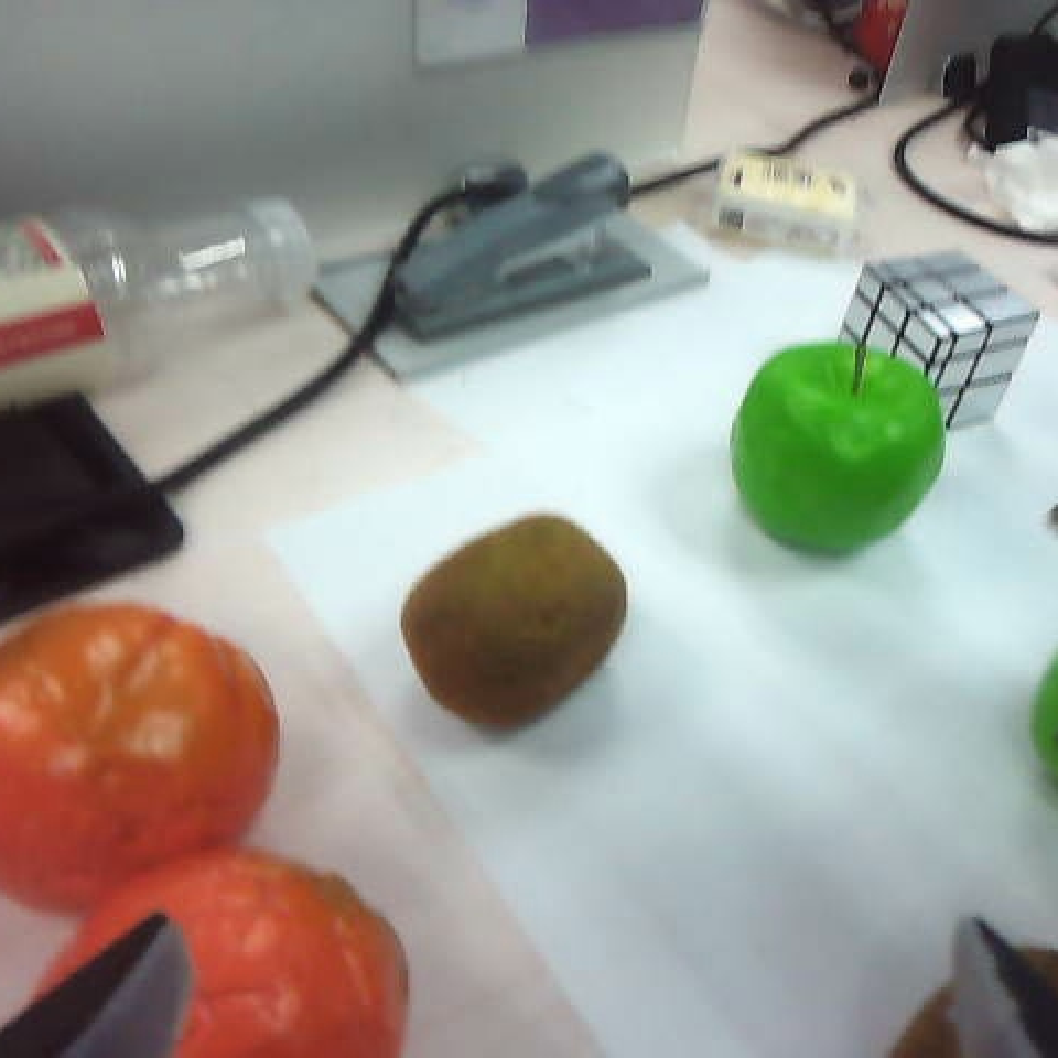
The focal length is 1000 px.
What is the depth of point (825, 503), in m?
0.354
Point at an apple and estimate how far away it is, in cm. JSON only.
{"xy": [836, 446], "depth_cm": 34.4}
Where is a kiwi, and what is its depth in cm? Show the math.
Pixel: (512, 618)
Edges: (429, 694), (598, 545)
Size in pixels = sqrt((598 - 429)^2 + (694 - 545)^2) = 225 px
Physical size ≈ 6.8 cm
Distance from the camera = focal length * physical size / size in pixels = 1000 * 6.8 / 225 = 30.2 cm
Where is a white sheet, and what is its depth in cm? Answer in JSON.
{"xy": [818, 728], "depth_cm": 33.5}
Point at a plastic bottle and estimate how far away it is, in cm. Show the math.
Pixel: (93, 278)
Edges: (101, 213), (136, 377)
Size in pixels = sqrt((136 - 101)^2 + (377 - 213)^2) = 168 px
Physical size ≈ 6.2 cm
Distance from the camera = focal length * physical size / size in pixels = 1000 * 6.2 / 168 = 36.9 cm
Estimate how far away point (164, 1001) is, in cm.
8.9
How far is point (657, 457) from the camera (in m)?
0.418
